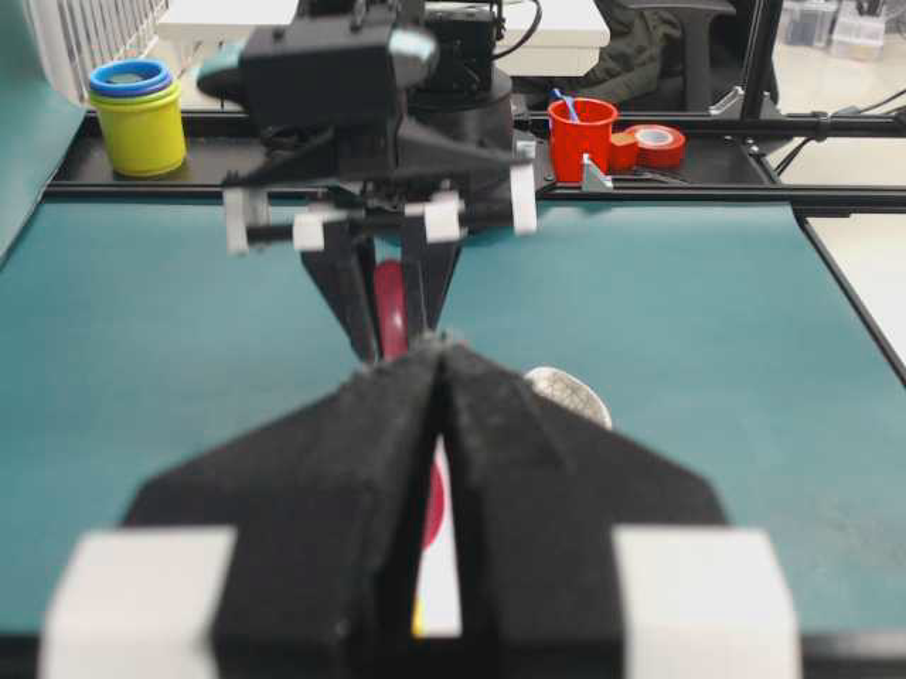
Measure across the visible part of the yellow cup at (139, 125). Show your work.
True size ≈ 7.2 cm
Opposite edges: (136, 98), (147, 175)
Size in the image = √((147 - 136)² + (175 - 98)²) = 78 px
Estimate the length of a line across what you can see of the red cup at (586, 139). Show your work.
True size ≈ 5.7 cm
Opposite edges: (549, 141), (610, 139)
Size in the image = √((610 - 549)² + (141 - 139)²) = 61 px
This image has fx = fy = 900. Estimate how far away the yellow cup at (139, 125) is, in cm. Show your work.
Depth = focal length · true size / size in the image = 900 · 7.2 / 78 = 83.1 cm
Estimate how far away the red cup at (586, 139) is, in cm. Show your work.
Depth = focal length · true size / size in the image = 900 · 5.7 / 61 = 84.1 cm
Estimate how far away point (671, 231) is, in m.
0.773
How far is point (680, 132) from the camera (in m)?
0.950
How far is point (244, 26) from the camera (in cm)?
124.5
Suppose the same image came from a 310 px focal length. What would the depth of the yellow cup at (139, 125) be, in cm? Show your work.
Depth = focal length · true size / size in the image = 310 · 7.2 / 78 = 28.6 cm
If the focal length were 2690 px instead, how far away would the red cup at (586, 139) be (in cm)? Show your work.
Depth = focal length · true size / size in the image = 2690 · 5.7 / 61 = 251.4 cm
